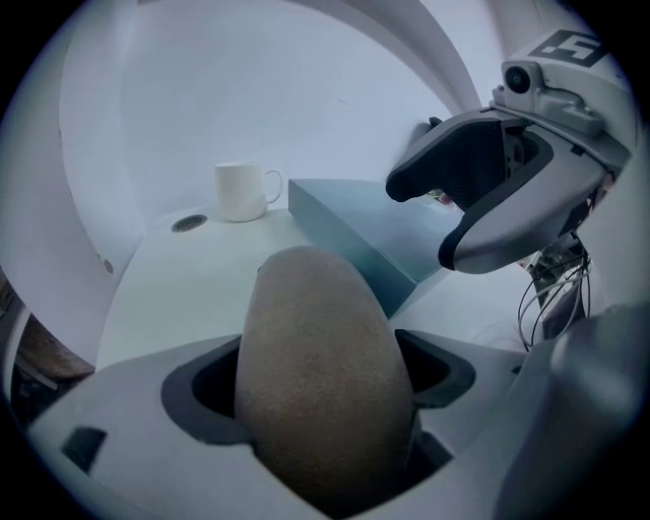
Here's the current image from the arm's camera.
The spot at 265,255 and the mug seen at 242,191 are 12.7 cm apart.
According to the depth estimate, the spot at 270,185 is 40.7 cm from the camera.
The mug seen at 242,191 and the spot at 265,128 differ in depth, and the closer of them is the mug seen at 242,191.
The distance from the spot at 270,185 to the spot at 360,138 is 35.2 cm.
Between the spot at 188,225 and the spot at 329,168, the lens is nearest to the spot at 188,225.
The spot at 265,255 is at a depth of 19.0 cm.
